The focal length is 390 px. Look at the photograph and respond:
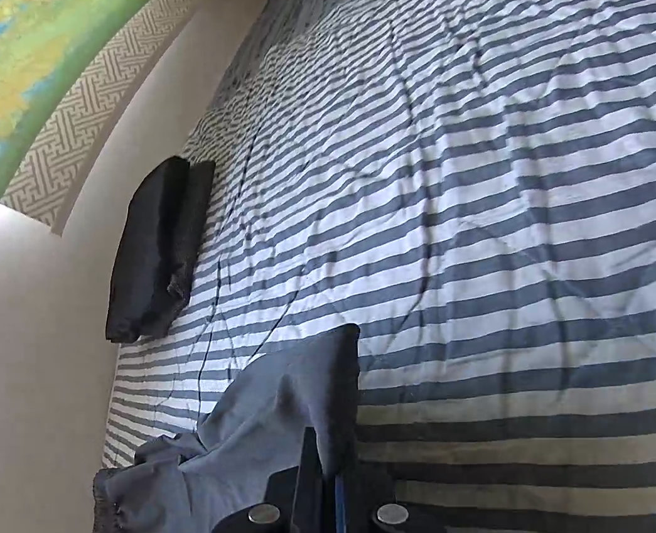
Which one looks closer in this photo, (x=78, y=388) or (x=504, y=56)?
(x=504, y=56)

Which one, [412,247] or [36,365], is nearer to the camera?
[412,247]

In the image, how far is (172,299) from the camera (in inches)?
18.00

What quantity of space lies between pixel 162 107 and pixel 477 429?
890mm

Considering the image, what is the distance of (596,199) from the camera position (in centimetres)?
14.4

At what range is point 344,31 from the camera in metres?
0.44

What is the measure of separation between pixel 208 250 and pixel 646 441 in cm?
45.5

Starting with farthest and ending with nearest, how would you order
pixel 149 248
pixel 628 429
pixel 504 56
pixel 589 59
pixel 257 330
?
pixel 149 248, pixel 257 330, pixel 504 56, pixel 589 59, pixel 628 429

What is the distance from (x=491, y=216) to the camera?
0.18 m

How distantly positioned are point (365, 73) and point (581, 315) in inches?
12.15

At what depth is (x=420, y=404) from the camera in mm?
176

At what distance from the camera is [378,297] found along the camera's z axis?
219mm

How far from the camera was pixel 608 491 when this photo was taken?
9.8cm

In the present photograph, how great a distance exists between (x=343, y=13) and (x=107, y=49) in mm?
555

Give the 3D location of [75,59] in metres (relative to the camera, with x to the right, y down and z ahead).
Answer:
(-0.527, -0.473, 0.621)

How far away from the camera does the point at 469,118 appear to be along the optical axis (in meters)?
0.22

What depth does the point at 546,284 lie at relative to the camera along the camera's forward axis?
15.1 centimetres

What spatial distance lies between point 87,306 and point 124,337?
0.685 feet

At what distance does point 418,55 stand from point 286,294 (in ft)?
0.75

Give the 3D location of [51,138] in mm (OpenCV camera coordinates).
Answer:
(-515, -270, 579)

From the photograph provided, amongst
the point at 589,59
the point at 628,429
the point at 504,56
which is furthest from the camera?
the point at 504,56

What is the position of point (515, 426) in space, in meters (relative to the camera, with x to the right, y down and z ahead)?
(0.078, 0.063, 0.139)

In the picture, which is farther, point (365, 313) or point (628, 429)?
point (365, 313)
